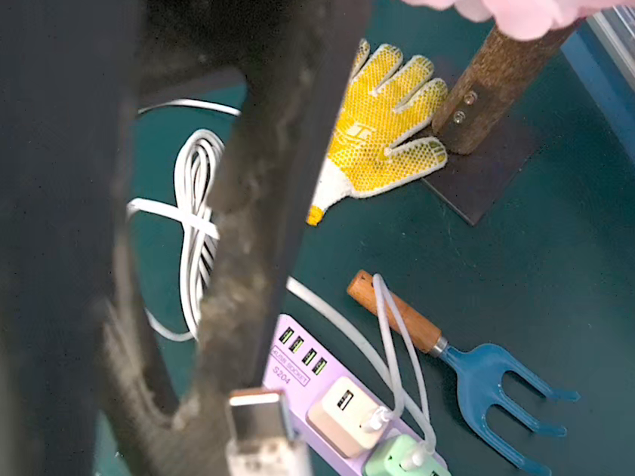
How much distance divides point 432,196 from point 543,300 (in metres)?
0.135

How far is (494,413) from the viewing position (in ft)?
1.354

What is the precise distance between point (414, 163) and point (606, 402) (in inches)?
10.22

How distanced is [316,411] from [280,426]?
0.905 feet

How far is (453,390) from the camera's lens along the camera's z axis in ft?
1.359

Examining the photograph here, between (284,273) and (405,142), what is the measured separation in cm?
44.6

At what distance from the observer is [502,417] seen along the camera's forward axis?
16.24 inches

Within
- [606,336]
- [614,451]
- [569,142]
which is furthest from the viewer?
[569,142]

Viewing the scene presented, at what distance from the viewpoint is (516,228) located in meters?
0.510

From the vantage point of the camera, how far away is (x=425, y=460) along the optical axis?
30.6cm

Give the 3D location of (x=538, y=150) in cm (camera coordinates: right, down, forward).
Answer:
(23.4, -8.4, 56.9)

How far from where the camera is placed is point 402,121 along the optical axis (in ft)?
1.716

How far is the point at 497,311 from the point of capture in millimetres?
459

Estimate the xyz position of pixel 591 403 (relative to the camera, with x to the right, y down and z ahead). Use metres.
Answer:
(0.233, 0.133, 0.440)

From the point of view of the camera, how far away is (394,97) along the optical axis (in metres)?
0.534

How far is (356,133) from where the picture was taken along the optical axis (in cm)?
50.6

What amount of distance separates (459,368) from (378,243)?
4.81 inches

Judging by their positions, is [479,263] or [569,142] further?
[569,142]

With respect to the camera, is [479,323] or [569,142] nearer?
[479,323]

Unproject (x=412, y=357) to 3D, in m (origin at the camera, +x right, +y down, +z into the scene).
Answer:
(0.076, 0.091, 0.412)

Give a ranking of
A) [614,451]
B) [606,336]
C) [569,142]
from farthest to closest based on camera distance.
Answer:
1. [569,142]
2. [606,336]
3. [614,451]

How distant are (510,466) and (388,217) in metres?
0.220
